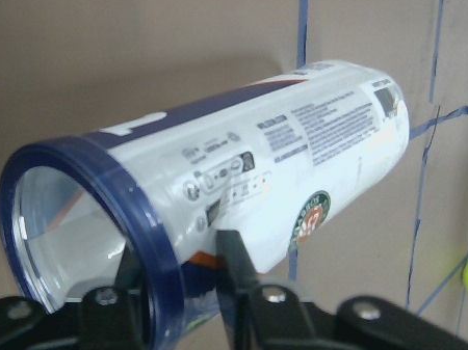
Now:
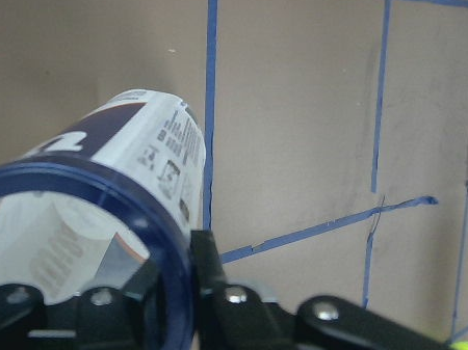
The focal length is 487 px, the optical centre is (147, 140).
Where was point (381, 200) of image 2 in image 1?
[436, 111]
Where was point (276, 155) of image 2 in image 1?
[358, 57]
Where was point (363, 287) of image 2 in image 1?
[416, 207]
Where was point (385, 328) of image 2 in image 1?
on the gripper
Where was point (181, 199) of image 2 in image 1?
moved
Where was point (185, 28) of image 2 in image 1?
out of view
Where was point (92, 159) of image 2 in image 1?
moved
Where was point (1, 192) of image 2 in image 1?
moved
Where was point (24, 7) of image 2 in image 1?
out of view
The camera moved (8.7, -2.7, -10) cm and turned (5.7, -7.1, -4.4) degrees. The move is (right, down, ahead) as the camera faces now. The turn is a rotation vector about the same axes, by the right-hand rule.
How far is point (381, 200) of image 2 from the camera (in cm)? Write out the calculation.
Match in image 1: (436, 111)
Lens distortion: small
Without the rotation = (436, 111) rotated by (-5.7, 7.1, 4.4) degrees = (525, 186)
Parallax in x = 525 - 381 = 144 px
Pixels from centre = 525 - 147 = 378 px
Depth = (focal length × move right - pixels from centre × move ahead) / parallax = (487 × 8.7 - 378 × (-10)) / 144 = (4236.9 - (-3780)) / 144 = 8016.9 / 144 = 55.7 cm
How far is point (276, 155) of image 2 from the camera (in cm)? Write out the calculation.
Match in image 1: (358, 57)
Lens distortion: small
Without the rotation = (358, 57) rotated by (-5.7, 7.1, 4.4) degrees = (436, 122)
Parallax in x = 436 - 276 = 160 px
Pixels from centre = 436 - 147 = 289 px
Depth = (focal length × move right - pixels from centre × move ahead) / parallax = (487 × 8.7 - 289 × (-10)) / 160 = (4236.9 - (-2890)) / 160 = 7126.9 / 160 = 44.5 cm
